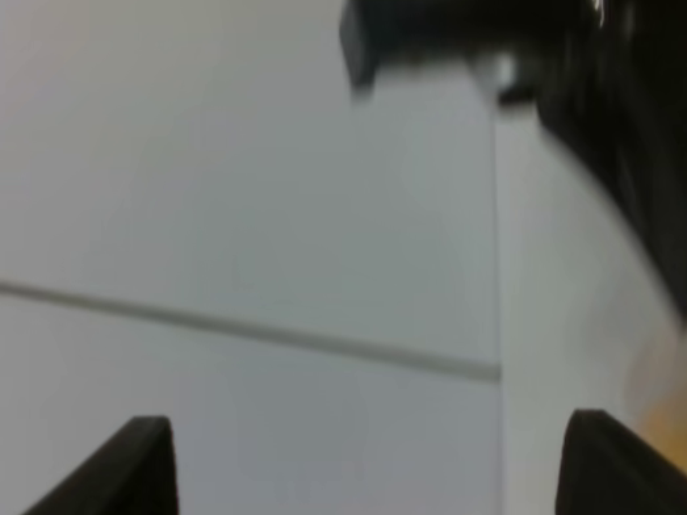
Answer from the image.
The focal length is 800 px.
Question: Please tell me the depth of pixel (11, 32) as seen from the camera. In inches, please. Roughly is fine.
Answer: ~18 in

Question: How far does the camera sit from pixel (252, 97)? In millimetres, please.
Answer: ~478 mm

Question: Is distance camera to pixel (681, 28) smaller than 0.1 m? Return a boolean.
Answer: false

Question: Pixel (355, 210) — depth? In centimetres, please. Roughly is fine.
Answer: ~47 cm

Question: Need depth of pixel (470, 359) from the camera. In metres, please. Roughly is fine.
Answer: ~0.47 m

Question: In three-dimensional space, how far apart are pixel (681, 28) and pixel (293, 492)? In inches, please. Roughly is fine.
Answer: ~13 in

